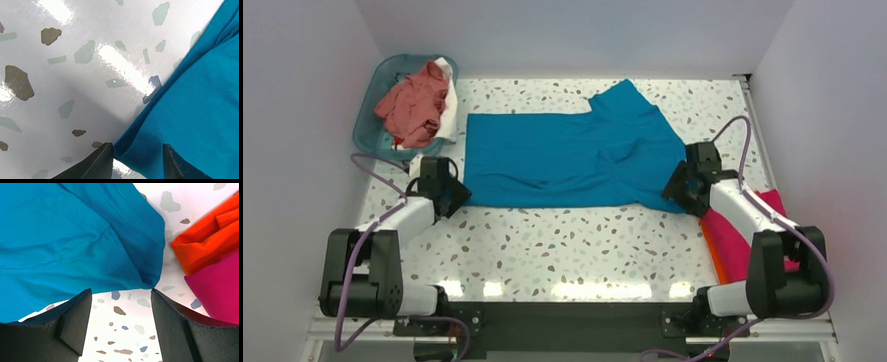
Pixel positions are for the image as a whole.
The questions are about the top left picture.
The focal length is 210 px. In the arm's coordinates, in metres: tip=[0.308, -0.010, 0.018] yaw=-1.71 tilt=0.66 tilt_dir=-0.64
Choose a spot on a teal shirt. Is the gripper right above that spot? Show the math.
Teal shirt: at (224, 91)
Spot straight below the gripper: (134, 144)
Error right in the image ~ 0.082 m
Error up in the image ~ 0.035 m
Image right, in the arm's axes = (cos(yaw), sin(yaw)) = (cos(-1.71), sin(-1.71)) = (-0.139, -0.990)
Image up, in the arm's axes = (-sin(yaw), cos(yaw)) = (0.990, -0.139)
Move = error right * image right + error up * image up = 0.082 * (-0.139, -0.990) + 0.035 * (0.990, -0.139) = (0.023, -0.086) m
New position = tip + move = (0.308, -0.010) + (0.023, -0.086) = (0.331, -0.096) m
Length of the move = sqrt(0.023**2 + (-0.086)**2) = 0.089 m
Lined up (within 0.02 m)? 0.089 >= 0.02, so no
